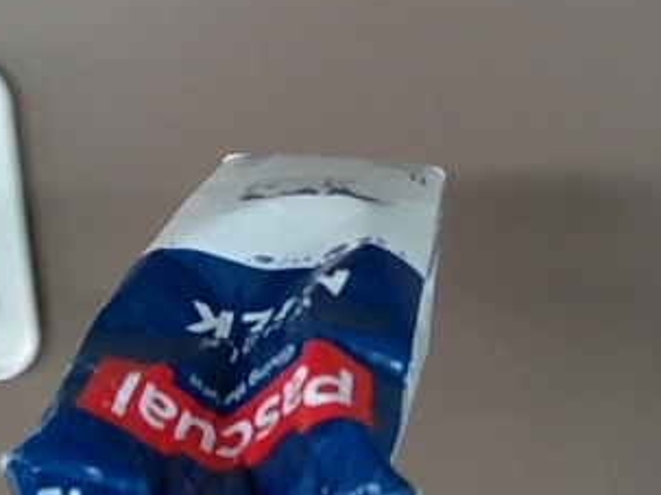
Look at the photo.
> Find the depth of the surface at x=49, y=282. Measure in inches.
Estimated at 21.9 in.
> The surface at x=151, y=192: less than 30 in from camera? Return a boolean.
True
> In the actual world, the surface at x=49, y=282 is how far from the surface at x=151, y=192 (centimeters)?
It comes to 9.5 cm.
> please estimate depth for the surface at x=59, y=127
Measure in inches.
That's 20.8 in.
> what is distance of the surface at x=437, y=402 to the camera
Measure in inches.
I'd say 22.6 in.
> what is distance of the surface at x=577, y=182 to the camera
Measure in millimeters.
About 532 mm from the camera.
